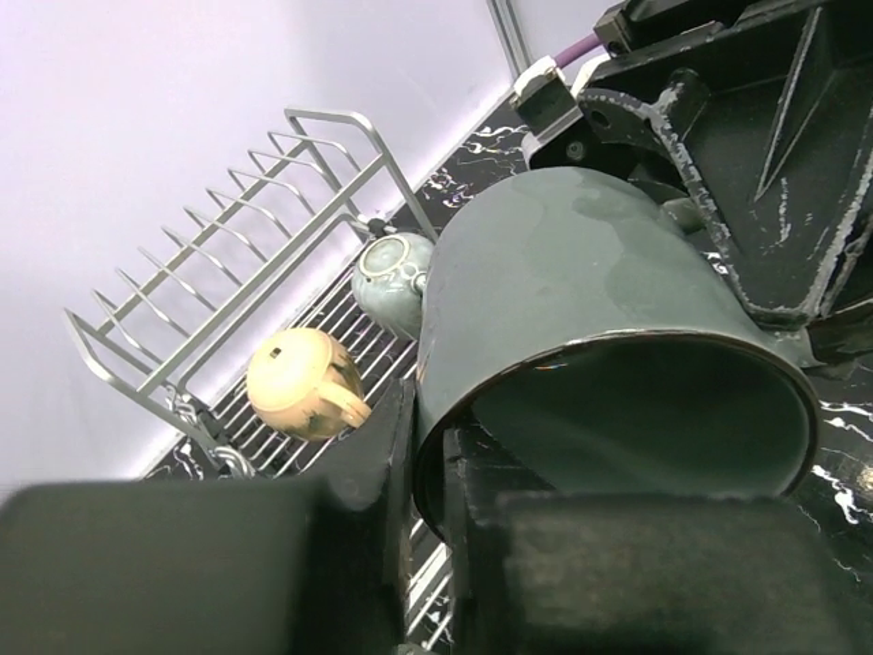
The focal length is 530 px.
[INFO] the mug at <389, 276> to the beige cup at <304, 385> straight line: 125 mm
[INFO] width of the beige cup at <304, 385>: 96 mm
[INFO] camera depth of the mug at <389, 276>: 495 mm
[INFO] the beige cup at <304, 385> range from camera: 465 mm
